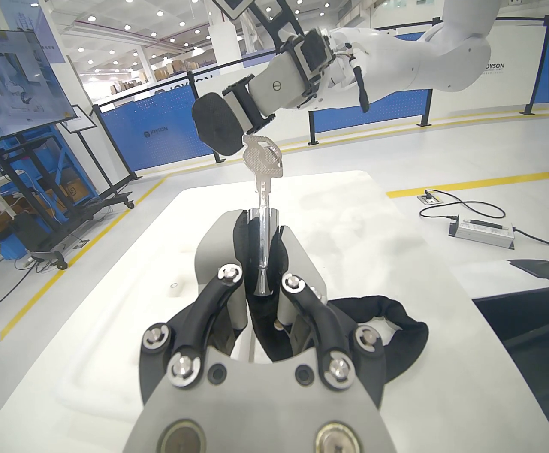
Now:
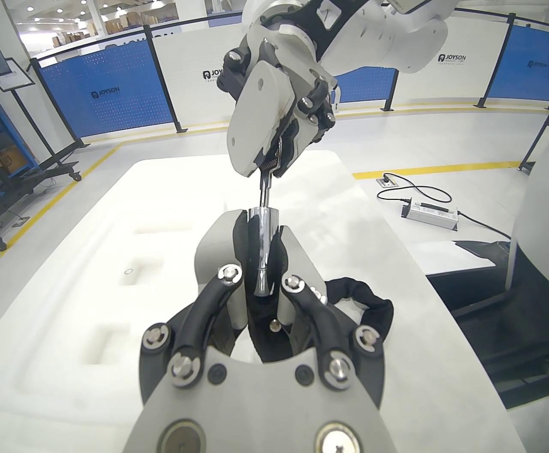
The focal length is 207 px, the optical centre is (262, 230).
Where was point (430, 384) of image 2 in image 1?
[471, 410]
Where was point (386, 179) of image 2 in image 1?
[428, 196]
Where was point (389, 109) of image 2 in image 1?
[427, 124]
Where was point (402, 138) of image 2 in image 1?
[443, 152]
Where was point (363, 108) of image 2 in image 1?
[398, 126]
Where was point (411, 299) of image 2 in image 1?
[451, 321]
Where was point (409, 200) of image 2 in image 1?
[456, 218]
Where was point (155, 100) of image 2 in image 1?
[197, 135]
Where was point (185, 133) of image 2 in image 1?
[223, 162]
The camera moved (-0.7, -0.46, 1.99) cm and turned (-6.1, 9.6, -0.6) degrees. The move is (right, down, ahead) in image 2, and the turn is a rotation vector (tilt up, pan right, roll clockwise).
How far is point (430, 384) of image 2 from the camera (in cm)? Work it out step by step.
Match in image 1: (471, 410)
Lens distortion: too large to triangulate
Depth ≈ 18.1 cm
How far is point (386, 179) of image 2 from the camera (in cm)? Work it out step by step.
Match in image 1: (428, 196)
Lens distortion: too large to triangulate
Depth ≈ 149.1 cm
